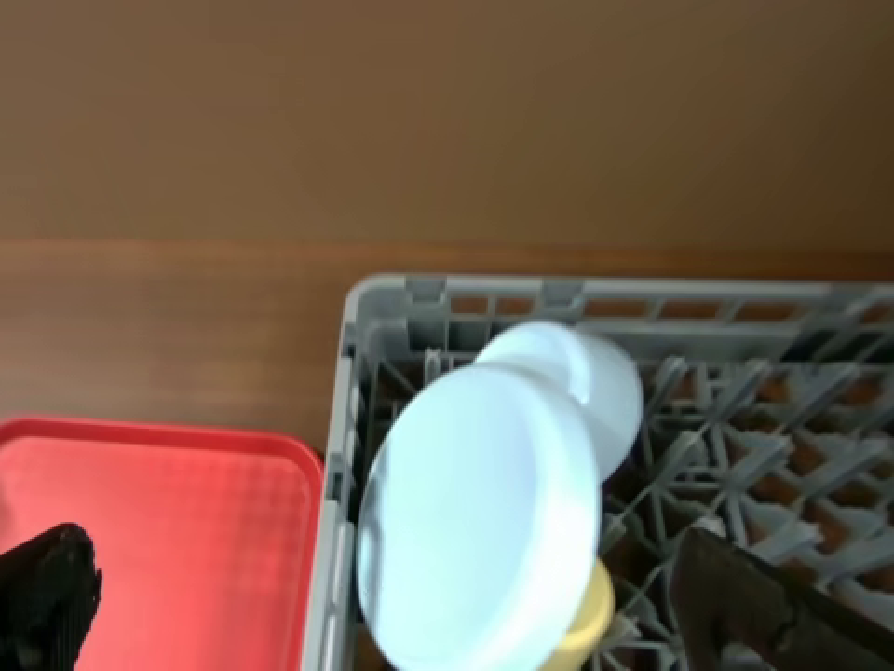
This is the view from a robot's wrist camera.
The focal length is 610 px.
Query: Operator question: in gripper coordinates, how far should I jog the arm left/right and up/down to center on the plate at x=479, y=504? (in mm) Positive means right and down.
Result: +48, +131
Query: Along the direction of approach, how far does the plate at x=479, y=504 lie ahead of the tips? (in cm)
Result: 16.8
